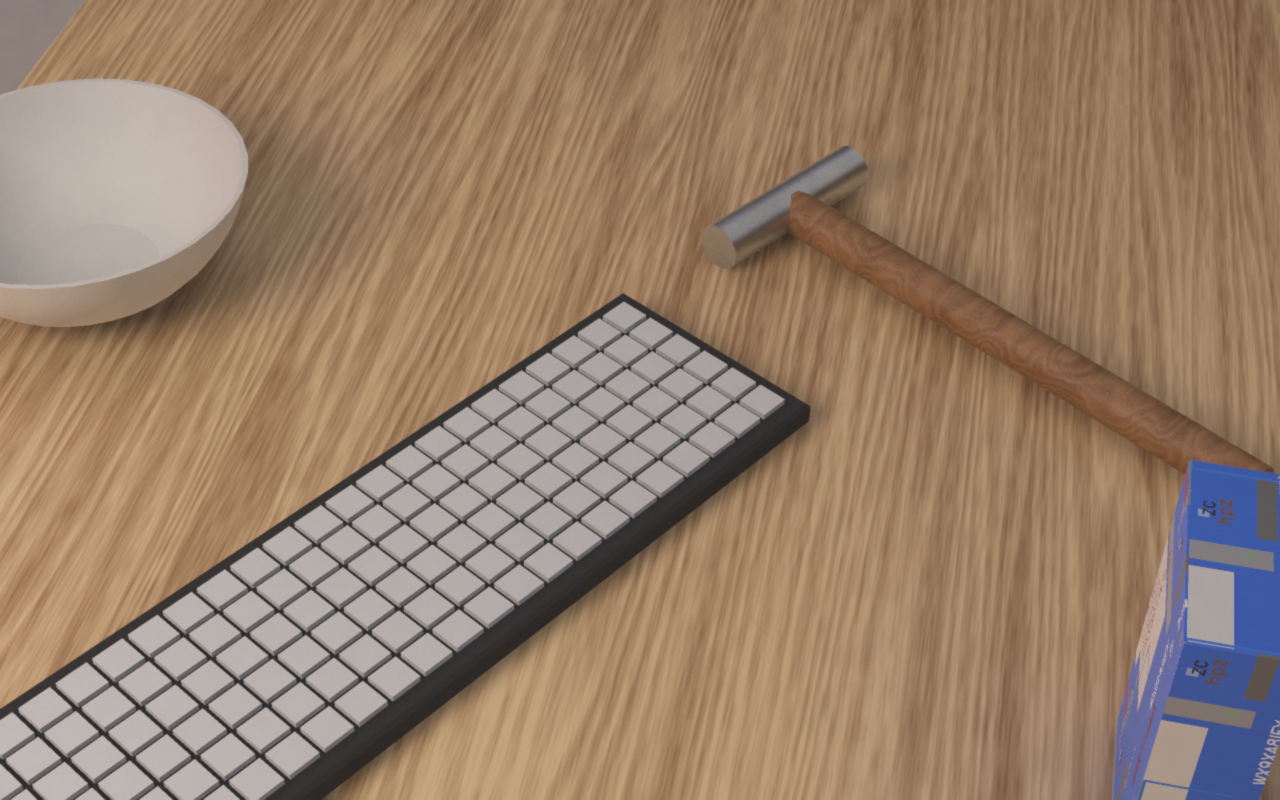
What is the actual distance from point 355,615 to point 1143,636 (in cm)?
34.2

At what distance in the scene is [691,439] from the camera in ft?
3.222

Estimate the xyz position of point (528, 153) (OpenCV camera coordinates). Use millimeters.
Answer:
(-66, -146, 1187)

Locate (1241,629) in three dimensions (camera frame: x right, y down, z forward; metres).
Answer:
(0.211, 0.081, 0.703)

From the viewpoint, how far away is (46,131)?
112.7 centimetres

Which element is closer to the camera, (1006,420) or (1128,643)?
(1128,643)

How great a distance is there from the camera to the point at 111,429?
39.62 inches

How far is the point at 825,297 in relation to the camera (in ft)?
3.579

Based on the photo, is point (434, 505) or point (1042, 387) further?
point (1042, 387)

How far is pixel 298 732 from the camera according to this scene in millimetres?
849

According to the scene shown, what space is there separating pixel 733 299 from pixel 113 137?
1.196 feet

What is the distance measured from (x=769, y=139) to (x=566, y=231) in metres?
0.151

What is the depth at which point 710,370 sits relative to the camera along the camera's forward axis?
3.345ft

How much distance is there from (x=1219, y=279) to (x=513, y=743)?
49.6 centimetres

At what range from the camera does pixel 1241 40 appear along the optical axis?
1289 millimetres

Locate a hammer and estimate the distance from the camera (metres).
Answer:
(958, 309), 1.051 metres

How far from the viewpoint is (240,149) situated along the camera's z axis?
3.530ft

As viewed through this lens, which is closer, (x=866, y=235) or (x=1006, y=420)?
(x=1006, y=420)

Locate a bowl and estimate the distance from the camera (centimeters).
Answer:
(110,197), 113.3 centimeters
